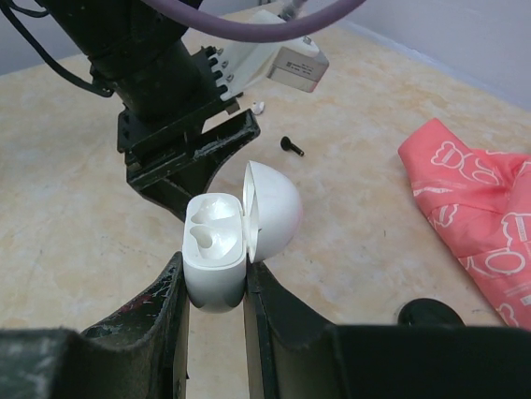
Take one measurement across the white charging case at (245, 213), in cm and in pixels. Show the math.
Physical size ~ 4.6 cm
Edges: (187, 286), (279, 173)
Size in the image = sqrt((279 - 187)**2 + (286 - 173)**2) = 146 px
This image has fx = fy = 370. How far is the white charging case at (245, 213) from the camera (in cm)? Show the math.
Distance = focal length * physical size / size in the image = 370 * 4.6 / 146 = 11.7 cm
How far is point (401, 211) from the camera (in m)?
0.38
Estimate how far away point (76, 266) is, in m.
0.34
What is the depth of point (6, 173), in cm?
43.0
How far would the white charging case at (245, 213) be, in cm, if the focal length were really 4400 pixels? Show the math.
Distance = focal length * physical size / size in the image = 4400 * 4.6 / 146 = 138.6 cm
